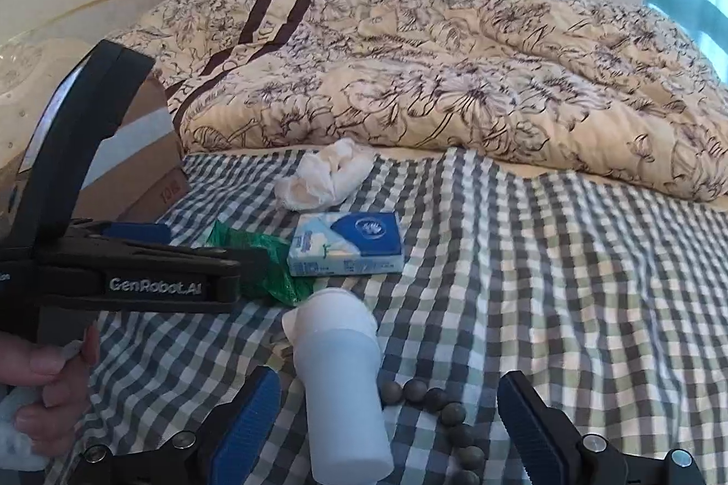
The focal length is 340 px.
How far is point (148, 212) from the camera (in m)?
0.27
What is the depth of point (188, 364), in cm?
17.6
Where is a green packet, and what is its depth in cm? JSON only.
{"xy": [290, 290], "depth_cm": 20.7}
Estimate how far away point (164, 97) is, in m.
0.25
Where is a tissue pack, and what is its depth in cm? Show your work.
Position in the image: (330, 243)
Edge pixels: (292, 245), (401, 241)
Size in pixels = √((401 − 292)² + (245 − 241)²) = 109 px
True size ≈ 6.9 cm
Depth = focal length × true size / size in pixels = 340 × 6.9 / 109 = 21.5 cm
